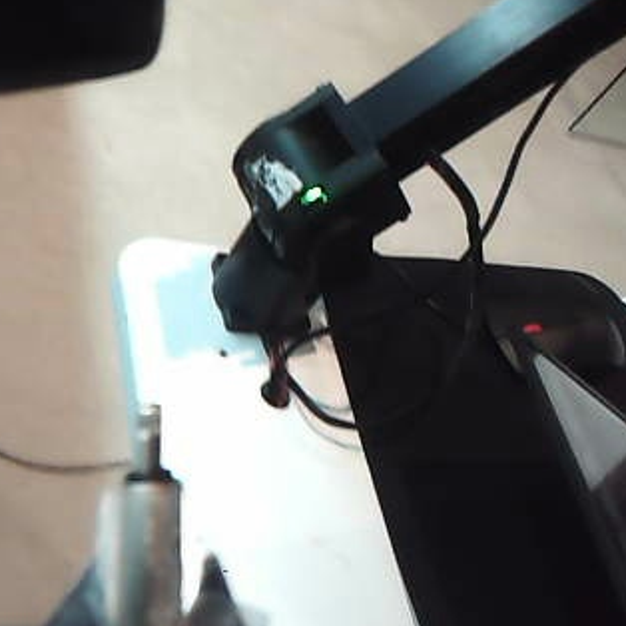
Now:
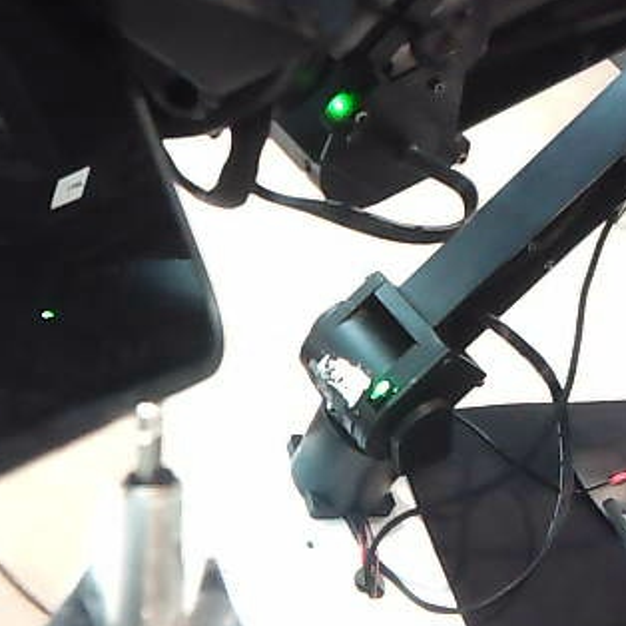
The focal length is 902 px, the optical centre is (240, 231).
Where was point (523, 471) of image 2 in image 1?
[437, 313]
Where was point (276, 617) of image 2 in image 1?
[180, 413]
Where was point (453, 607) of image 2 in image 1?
[352, 422]
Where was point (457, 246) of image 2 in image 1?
[414, 70]
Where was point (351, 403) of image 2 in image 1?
[280, 206]
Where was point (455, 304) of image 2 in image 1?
[403, 122]
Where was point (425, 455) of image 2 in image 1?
[342, 277]
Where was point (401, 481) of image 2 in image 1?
[318, 305]
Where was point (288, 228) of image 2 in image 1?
[240, 61]
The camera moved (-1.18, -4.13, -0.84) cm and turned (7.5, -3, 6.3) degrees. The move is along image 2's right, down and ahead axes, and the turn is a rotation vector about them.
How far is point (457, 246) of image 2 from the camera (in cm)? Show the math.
In image 1: (414, 70)
Lens distortion: small
With the camera's turn undone = (414, 70) rotated by (-7.5, 3, -6.3) degrees = (448, 168)
Parallax in y = 168 − 246 = -78 px
Pixels from centre = 168 − 231 = -63 px
Depth = (focal length × move down − pixels from centre × move ahead) ÷ parallax = (902 × (-4.13) − (-63) × (-0.84)) ÷ (-78) = (-3725.26 − 52.92) ÷ (-78) = -3778.18 ÷ (-78) = 48.4 cm
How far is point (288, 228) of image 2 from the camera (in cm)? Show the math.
In image 1: (240, 61)
Lens distortion: small
With the camera's turn undone = (240, 61) rotated by (-7.5, 3, -6.3) degrees = (275, 179)
Parallax in y = 179 − 228 = -49 px
Pixels from centre = 179 − 231 = -52 px
Depth = (focal length × move down − pixels from centre × move ahead) ÷ parallax = (902 × (-4.13) − (-52) × (-0.84)) ÷ (-49) = (-3725.26 − 43.68) ÷ (-49) = -3768.94 ÷ (-49) = 76.9 cm
